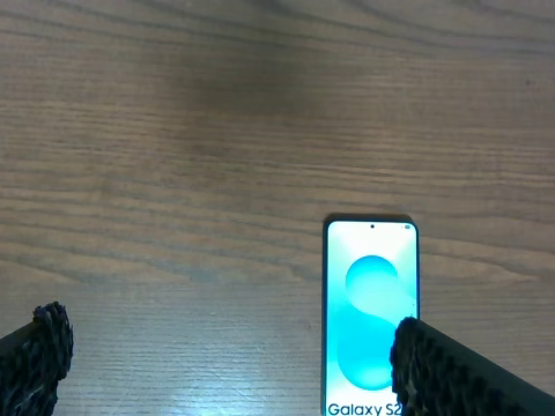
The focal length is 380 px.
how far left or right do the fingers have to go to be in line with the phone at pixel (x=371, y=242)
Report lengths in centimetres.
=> 10.9 right
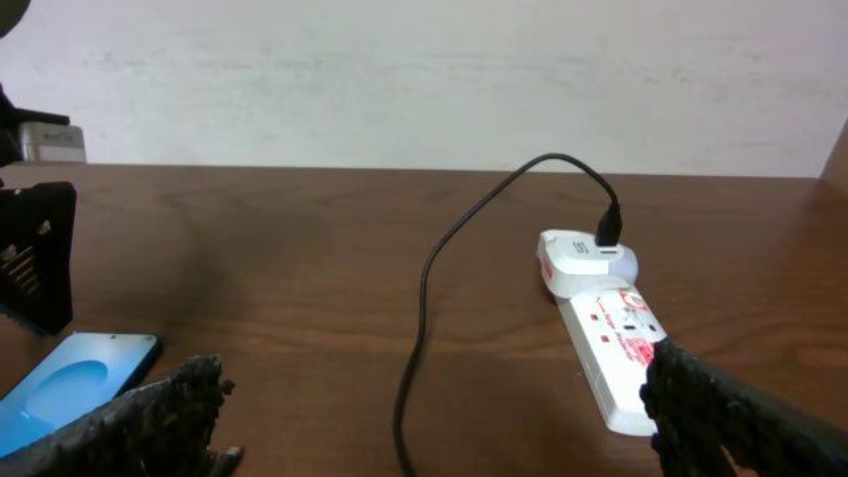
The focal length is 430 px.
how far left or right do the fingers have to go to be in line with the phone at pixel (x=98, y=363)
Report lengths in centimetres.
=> 22.4 left
